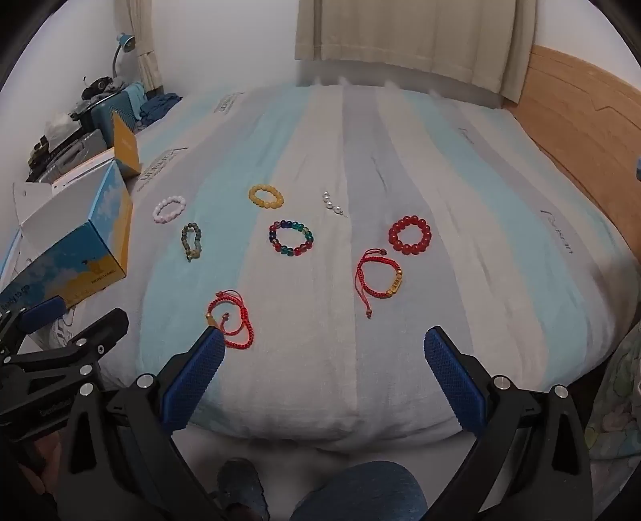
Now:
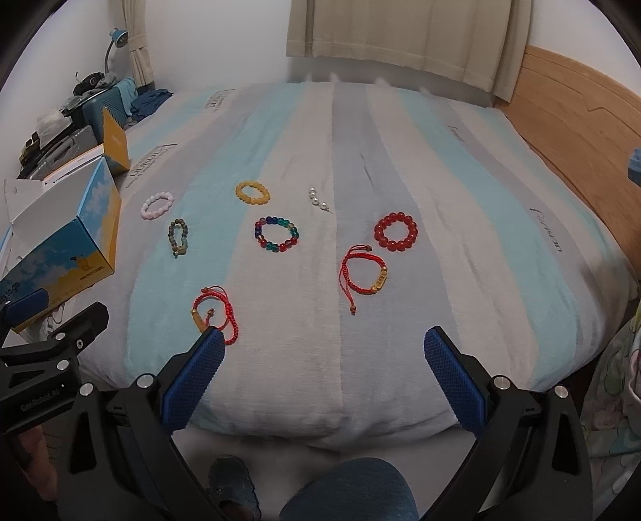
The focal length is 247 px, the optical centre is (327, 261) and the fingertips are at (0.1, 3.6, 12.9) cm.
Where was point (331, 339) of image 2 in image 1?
[344, 342]
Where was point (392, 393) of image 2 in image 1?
[405, 396]
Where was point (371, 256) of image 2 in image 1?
[386, 260]
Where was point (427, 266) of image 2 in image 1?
[440, 269]
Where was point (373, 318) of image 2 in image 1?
[387, 321]
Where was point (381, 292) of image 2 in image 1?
[396, 295]
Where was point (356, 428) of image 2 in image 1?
[370, 431]
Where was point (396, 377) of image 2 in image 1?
[409, 380]
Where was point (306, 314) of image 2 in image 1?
[320, 317]
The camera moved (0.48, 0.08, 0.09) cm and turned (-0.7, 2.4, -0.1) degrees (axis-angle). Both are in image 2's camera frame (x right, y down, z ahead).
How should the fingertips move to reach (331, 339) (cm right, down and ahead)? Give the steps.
Match in image 1: (344, 342)
Lens distortion: small
With the camera's turn undone = (344, 342) rotated by (0.7, -2.4, 0.1) degrees = (333, 339)
Parallax in x = 333 − 331 = 2 px, too small to triangulate
Depth ≈ 25.2 cm
Right of the camera ≈ 0.4 cm
Down from the camera ≈ 8.2 cm
From the fingertips = (right, down, depth) − fingertips = (0.4, 8.2, 25.2) − (0.1, 3.6, 12.9) = (0.3, 4.6, 12.3) cm
Between the fingers? no
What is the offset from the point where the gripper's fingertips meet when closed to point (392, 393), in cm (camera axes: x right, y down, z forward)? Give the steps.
Match in image 1: (405, 396)
Lens distortion: too large to triangulate
Depth ≈ 22.3 cm
Right of the camera ≈ 6.7 cm
Down from the camera ≈ 13.7 cm
From the fingertips = (right, down, depth) − fingertips = (6.7, 13.7, 22.3) − (0.1, 3.6, 12.9) = (6.6, 10.1, 9.4) cm
Between the fingers? no
